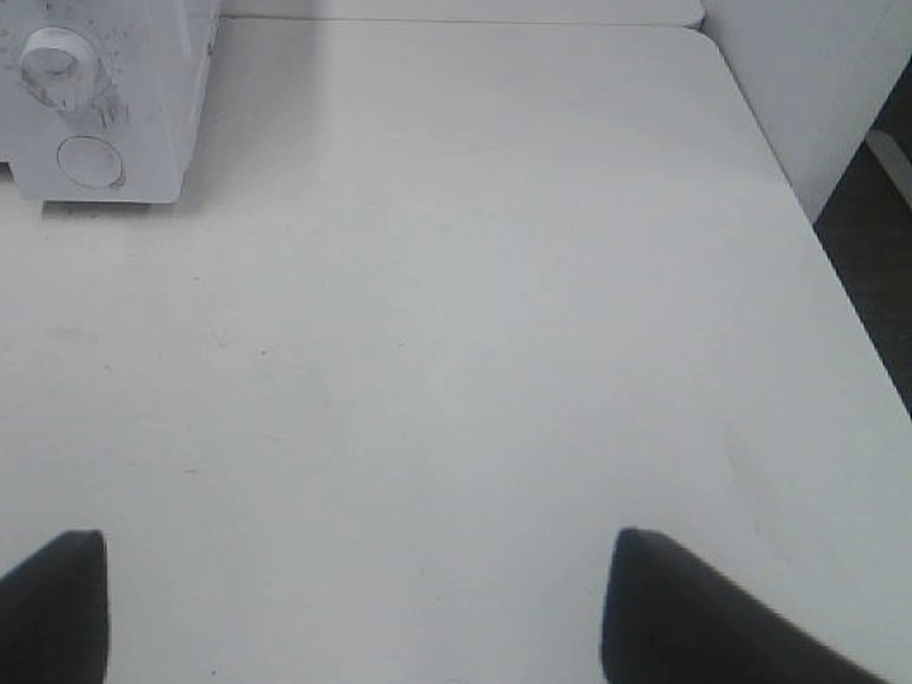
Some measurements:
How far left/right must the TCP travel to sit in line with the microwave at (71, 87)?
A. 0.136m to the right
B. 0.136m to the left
B. 0.136m to the left
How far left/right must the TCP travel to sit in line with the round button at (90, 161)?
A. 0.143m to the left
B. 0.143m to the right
A. 0.143m to the left
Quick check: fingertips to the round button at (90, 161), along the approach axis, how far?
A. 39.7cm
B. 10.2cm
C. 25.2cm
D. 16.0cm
A. 39.7cm
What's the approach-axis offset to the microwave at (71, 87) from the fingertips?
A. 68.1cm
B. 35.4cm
B. 35.4cm
